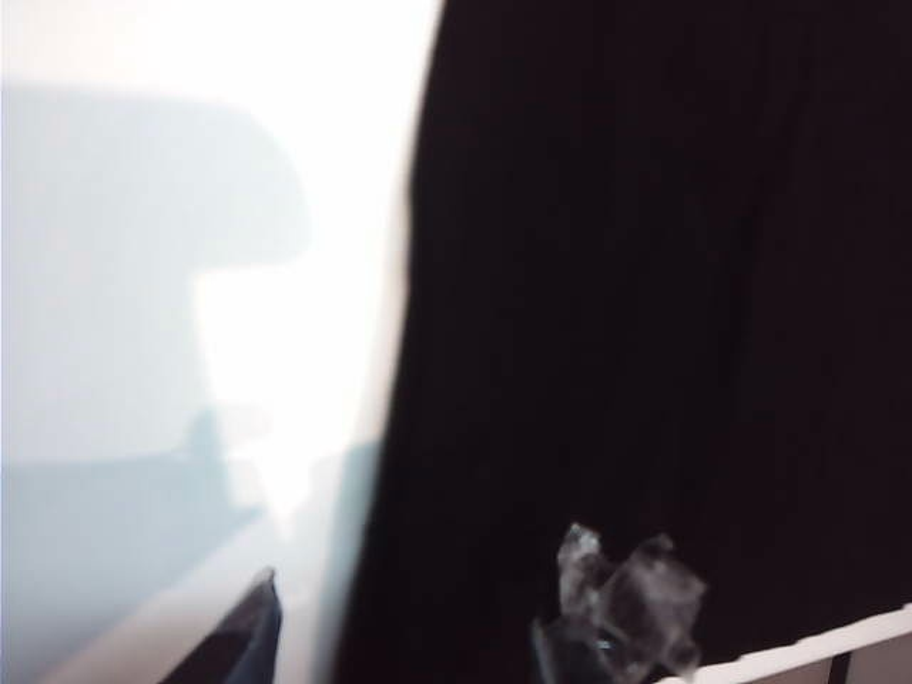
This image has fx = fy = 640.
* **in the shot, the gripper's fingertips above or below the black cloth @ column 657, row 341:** below
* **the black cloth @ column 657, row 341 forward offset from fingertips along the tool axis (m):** 0.107
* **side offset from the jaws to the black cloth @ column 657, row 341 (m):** right: 0.065
